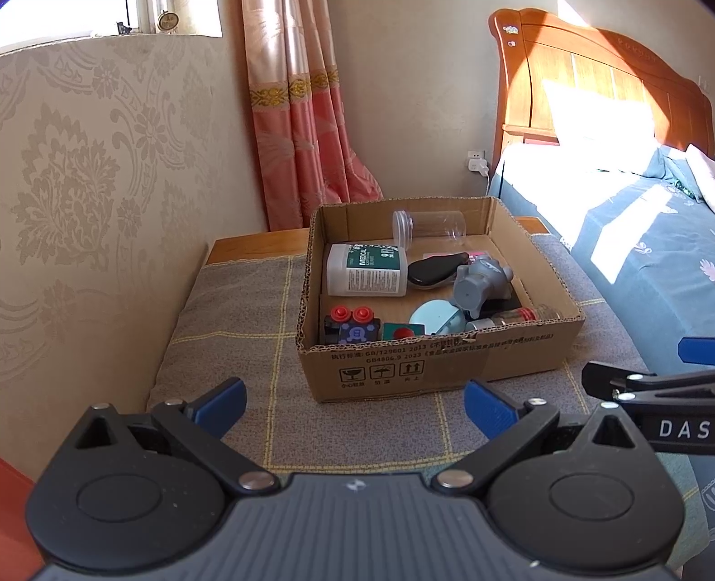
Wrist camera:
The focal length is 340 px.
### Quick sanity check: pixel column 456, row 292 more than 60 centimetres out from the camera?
no

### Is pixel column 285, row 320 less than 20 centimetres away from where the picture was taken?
no

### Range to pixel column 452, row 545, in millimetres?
42 millimetres

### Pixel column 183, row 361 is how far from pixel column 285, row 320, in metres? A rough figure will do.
0.13 metres

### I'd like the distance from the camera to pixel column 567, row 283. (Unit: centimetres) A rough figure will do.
40 centimetres

